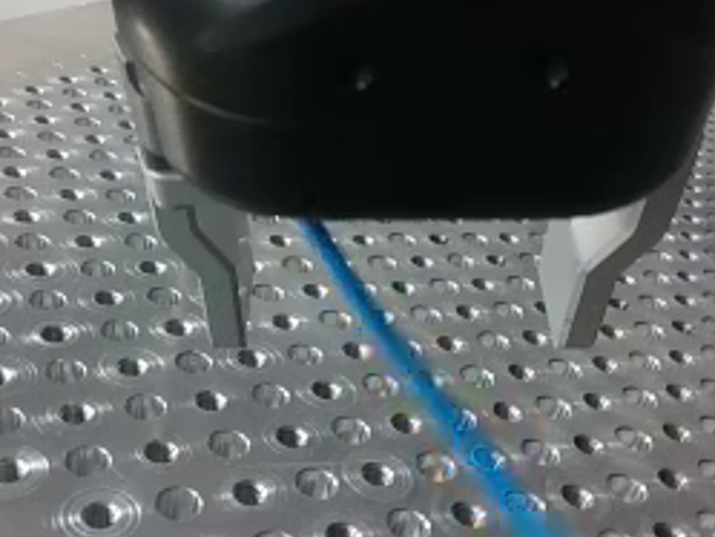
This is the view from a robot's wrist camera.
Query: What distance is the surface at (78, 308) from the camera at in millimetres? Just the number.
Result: 208
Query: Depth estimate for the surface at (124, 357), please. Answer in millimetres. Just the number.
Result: 196
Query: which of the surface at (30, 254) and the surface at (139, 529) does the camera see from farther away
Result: surface at (30, 254)
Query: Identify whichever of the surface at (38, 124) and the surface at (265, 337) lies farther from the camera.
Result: surface at (38, 124)
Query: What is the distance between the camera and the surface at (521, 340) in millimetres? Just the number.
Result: 243
